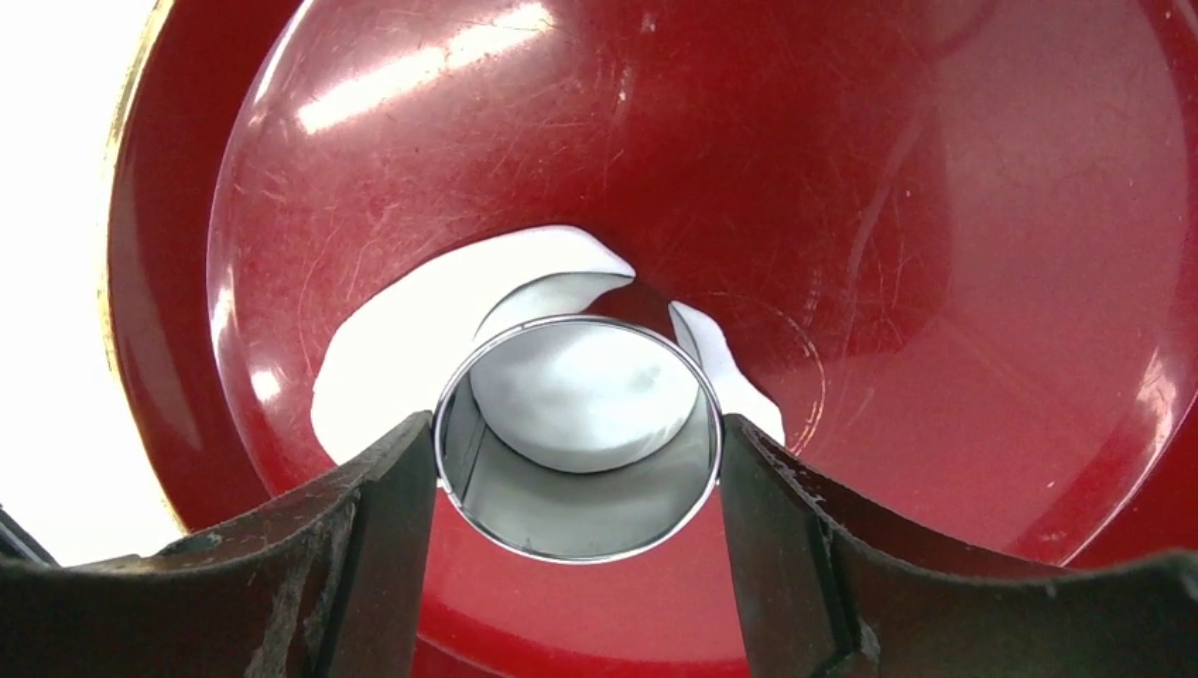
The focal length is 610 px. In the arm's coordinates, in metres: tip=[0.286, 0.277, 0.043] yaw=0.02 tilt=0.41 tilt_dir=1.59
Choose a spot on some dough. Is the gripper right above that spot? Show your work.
Dough: pixel (401, 360)
Where the gripper would land: (584, 381)
Offset right in the picture ≈ -0.052 m
Offset up in the picture ≈ 0.004 m
Picture right, in the arm's axes = (cos(yaw), sin(yaw)) = (cos(0.02), sin(0.02)) = (1.000, 0.020)
Picture up, in the arm's axes = (-sin(yaw), cos(yaw)) = (-0.020, 1.000)
Move = offset right × picture right + offset up × picture up = -0.052 × (1.000, 0.020) + 0.004 × (-0.020, 1.000) = (-0.052, 0.003) m
Target = tip + move = (0.286, 0.277) + (-0.052, 0.003) = (0.234, 0.280) m
Length of the move = √((-0.052)² + 0.003²) = 0.052 m
Lined up (within 0.02 m)? 0.052 ≥ 0.02, so no
